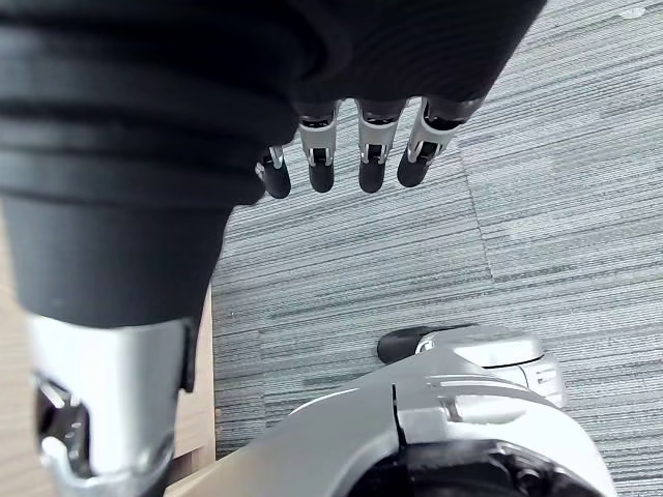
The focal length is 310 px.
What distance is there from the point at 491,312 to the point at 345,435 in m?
0.55

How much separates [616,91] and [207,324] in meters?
0.98

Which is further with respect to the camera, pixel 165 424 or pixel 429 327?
pixel 429 327

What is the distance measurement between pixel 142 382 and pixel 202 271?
0.082 ft

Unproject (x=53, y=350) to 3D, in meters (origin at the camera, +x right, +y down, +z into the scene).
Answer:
(-0.050, 0.017, 0.057)

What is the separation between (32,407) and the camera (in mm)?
365

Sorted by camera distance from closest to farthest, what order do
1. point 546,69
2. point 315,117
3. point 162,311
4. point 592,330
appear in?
point 162,311 → point 315,117 → point 592,330 → point 546,69

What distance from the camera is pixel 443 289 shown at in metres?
0.60

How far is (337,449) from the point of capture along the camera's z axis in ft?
0.31

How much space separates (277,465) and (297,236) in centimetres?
65.2

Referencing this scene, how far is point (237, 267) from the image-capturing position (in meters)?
0.76

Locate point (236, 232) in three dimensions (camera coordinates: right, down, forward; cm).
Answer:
(-21.6, -7.0, 78.7)

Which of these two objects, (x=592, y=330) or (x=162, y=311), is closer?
(x=162, y=311)

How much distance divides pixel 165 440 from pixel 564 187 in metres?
0.73

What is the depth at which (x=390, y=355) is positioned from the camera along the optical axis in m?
0.58

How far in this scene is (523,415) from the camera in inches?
4.07

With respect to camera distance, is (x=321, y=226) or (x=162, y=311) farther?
(x=321, y=226)

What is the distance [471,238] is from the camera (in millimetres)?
610

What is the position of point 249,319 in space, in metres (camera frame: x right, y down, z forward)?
(-0.167, 0.136, 0.714)

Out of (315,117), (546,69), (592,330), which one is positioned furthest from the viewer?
(546,69)

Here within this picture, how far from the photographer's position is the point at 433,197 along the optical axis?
2.149 ft

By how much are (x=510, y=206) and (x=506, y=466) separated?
62.2cm

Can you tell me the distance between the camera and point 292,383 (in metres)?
0.65
